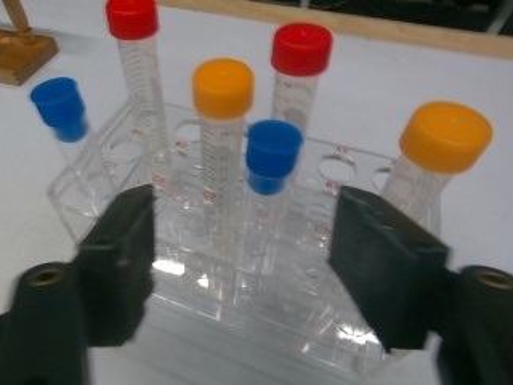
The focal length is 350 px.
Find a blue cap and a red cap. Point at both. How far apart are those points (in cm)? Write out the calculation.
Blue cap: at (274, 137), depth: about 10.0 cm
Red cap: at (303, 40), depth: about 11.7 cm
Gap across the image: about 3.7 cm
Depth gap = 11.7 - 10.0 = 1.7 cm
Total distance = sqrt(gap across the image^2 + depth gap^2) = sqrt(3.7^2 + 1.7^2) = 4.1 cm
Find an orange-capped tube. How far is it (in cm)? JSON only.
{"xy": [446, 135], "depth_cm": 9.4}
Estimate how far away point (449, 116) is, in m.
0.098
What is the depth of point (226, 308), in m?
0.188
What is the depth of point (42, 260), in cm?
20.9
